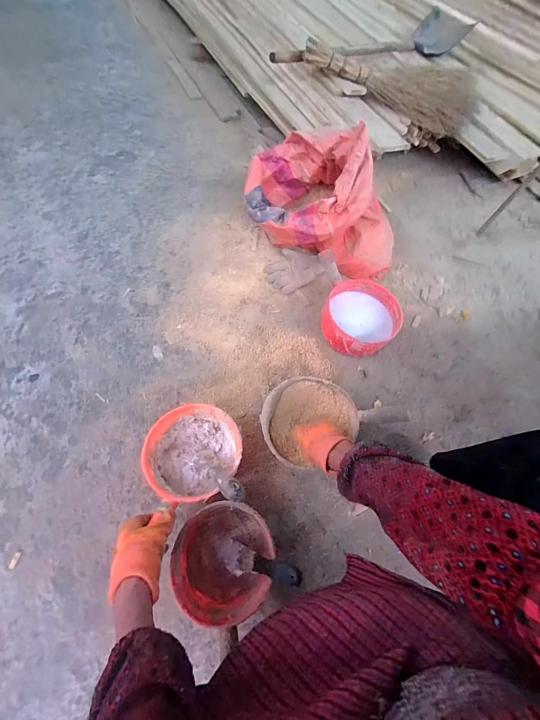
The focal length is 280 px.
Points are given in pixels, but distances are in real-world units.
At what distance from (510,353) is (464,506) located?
0.789 metres

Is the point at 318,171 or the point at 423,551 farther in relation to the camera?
the point at 318,171

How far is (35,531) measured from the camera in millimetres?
579

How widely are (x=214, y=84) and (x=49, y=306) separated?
59.57 inches

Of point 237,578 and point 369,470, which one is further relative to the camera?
point 237,578

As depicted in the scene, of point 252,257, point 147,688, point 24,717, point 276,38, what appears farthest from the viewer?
point 276,38

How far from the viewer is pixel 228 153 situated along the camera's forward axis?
1.276m

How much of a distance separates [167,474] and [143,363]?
1.033ft

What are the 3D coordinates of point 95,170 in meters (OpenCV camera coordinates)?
(-0.727, -0.791, 1.183)

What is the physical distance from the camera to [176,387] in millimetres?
746

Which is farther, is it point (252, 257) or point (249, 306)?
point (252, 257)

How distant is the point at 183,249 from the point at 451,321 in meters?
0.916

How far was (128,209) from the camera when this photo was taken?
1.076m

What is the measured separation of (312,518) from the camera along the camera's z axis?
0.628 m

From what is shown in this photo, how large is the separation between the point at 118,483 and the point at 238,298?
59.2 centimetres

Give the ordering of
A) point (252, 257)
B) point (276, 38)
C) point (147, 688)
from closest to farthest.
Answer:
1. point (147, 688)
2. point (252, 257)
3. point (276, 38)

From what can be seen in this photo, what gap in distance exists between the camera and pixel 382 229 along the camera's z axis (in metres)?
0.876

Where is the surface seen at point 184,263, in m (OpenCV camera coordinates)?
(-0.291, -0.326, 0.959)

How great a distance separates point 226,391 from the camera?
74.7cm

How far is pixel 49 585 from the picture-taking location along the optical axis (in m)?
0.548

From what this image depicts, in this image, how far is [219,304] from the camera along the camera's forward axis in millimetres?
882

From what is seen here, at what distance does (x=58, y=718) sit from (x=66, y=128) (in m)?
1.954

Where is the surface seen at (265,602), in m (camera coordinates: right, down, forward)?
(-0.008, 0.476, 0.555)
